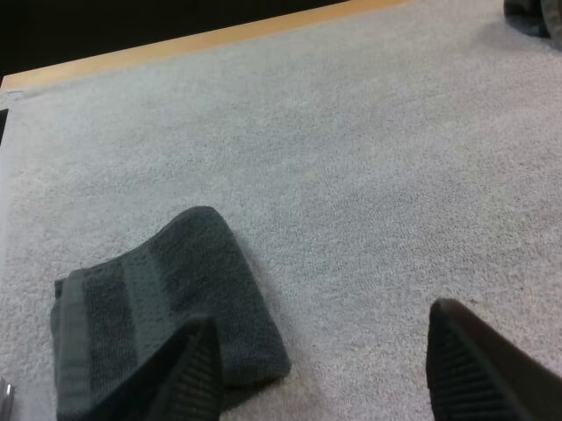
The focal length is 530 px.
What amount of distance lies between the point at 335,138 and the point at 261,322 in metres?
0.20

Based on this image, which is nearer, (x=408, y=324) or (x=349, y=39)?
(x=408, y=324)

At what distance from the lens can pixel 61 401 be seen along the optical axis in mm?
311

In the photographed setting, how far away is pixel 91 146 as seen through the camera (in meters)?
0.51

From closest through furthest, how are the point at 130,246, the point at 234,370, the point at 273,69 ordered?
the point at 234,370, the point at 130,246, the point at 273,69

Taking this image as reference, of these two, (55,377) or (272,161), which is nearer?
(55,377)

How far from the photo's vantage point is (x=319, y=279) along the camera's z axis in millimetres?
359

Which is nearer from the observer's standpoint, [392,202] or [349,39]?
[392,202]

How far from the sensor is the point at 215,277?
34.3cm

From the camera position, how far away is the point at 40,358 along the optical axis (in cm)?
35.2

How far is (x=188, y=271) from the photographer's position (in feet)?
1.15

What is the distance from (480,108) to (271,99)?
0.617 feet

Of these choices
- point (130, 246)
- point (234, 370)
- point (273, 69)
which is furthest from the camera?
point (273, 69)

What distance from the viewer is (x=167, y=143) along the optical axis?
490 mm

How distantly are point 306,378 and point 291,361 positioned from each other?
14mm

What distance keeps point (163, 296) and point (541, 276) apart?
23.7cm

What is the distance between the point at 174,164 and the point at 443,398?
400 mm

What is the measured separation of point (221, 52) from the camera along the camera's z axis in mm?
585

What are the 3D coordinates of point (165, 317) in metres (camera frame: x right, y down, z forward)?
(-0.078, 0.061, 0.333)

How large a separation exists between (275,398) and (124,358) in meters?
0.09

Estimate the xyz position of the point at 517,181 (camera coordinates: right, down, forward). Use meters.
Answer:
(0.163, -0.027, 0.388)

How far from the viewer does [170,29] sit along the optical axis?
2.390 ft

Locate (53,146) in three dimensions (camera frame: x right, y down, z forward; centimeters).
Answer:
(-22.8, -7.0, 51.5)
